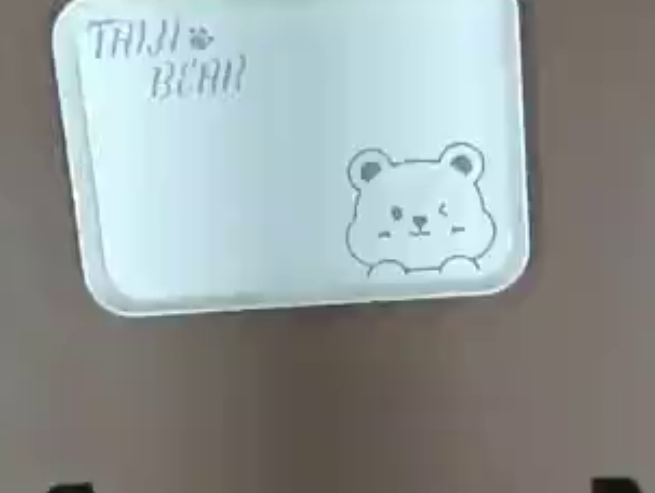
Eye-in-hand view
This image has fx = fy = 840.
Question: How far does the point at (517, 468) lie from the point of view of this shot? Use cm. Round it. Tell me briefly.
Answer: Close to 61 cm.

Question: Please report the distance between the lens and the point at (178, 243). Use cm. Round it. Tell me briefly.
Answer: Around 59 cm.

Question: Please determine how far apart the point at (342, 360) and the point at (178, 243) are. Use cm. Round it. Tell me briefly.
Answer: 14 cm or so.

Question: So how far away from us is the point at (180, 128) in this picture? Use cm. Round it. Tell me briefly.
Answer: Approximately 57 cm.

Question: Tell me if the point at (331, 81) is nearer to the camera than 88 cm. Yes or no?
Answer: Yes

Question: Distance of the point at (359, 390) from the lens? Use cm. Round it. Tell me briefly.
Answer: Approximately 60 cm.

